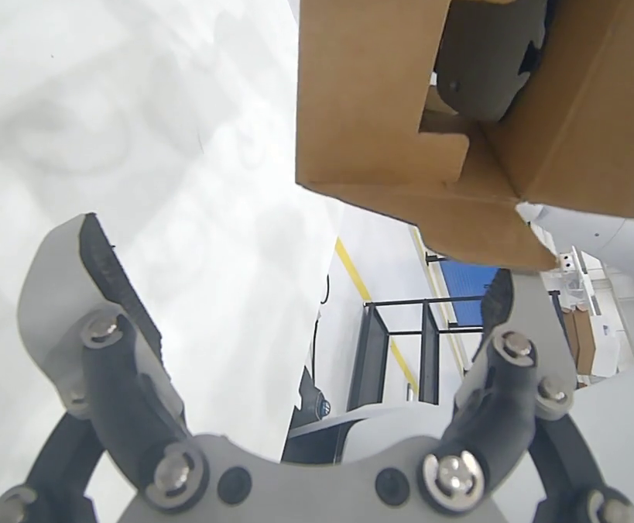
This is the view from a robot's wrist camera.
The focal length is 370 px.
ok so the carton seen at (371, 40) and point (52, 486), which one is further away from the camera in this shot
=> the carton seen at (371, 40)
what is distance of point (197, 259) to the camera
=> 323 millimeters
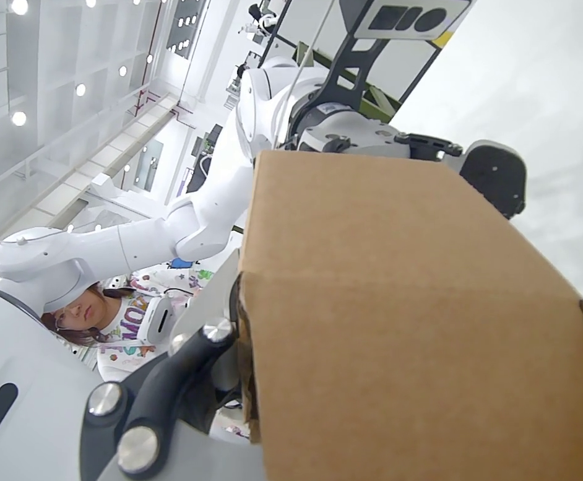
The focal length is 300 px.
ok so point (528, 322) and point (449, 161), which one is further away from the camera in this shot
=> point (449, 161)
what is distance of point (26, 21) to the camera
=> 3368 millimeters
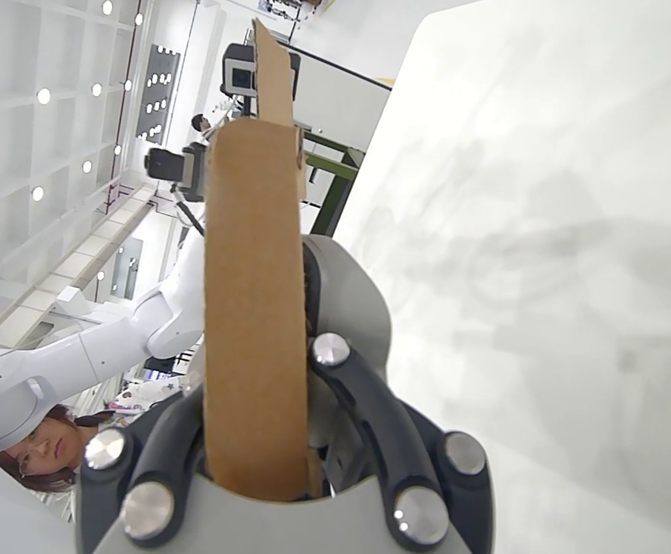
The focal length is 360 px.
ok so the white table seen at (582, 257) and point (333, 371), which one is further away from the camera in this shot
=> the white table seen at (582, 257)
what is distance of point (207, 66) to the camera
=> 5443 millimeters
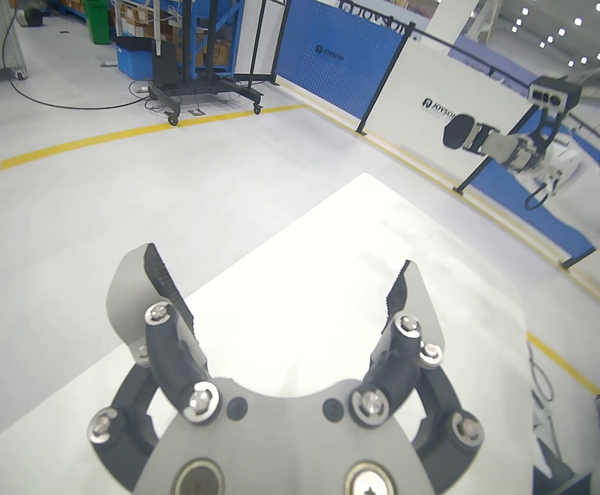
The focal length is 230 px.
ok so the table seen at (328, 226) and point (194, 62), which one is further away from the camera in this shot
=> point (194, 62)
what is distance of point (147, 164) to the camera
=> 1373 millimeters
